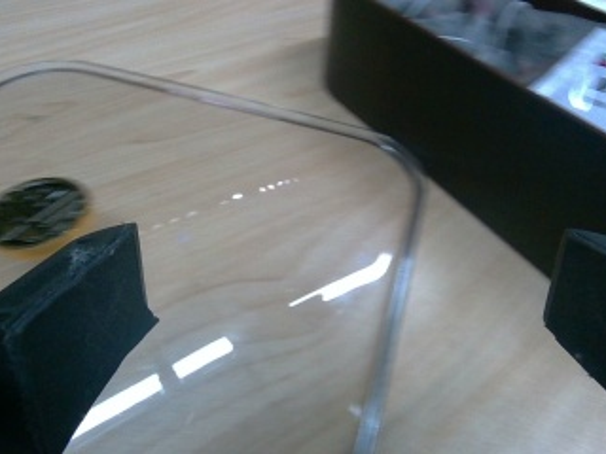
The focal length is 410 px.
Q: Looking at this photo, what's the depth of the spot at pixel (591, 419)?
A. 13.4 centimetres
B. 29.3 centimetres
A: A.
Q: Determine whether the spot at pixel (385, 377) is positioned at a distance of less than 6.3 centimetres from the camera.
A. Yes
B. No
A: B.
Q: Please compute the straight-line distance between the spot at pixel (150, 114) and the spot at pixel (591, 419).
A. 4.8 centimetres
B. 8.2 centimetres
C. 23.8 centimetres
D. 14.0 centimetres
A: C.
